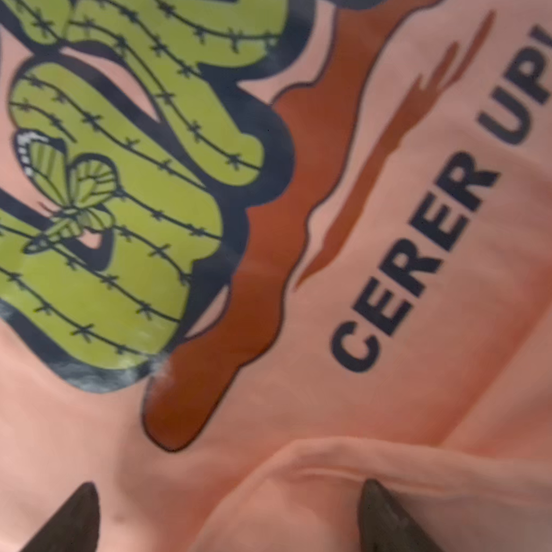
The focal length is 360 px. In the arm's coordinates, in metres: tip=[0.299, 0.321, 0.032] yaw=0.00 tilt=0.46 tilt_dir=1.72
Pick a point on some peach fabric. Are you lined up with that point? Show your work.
Peach fabric: pixel (547, 412)
Going straight down, the gripper lands at: (227, 488)
Error right in the image ≈ 0.085 m
Error up in the image ≈ 0.020 m
Image right, in the arm's axes = (cos(yaw), sin(yaw)) = (cos(0.00), sin(0.00)) = (1.000, 0.000)
Image up, in the arm's axes = (-sin(yaw), cos(yaw)) = (0.000, 1.000)
Move = error right × image right + error up × image up = 0.085 × (1.000, 0.000) + 0.020 × (0.000, 1.000) = (0.085, 0.020) m
Target = tip + move = (0.299, 0.321) + (0.085, 0.020) = (0.384, 0.341) m
Distance to move = √(0.085² + 0.020²) = 0.087 m
Lined up (within 0.02 m)? 0.087 ≥ 0.02, so no
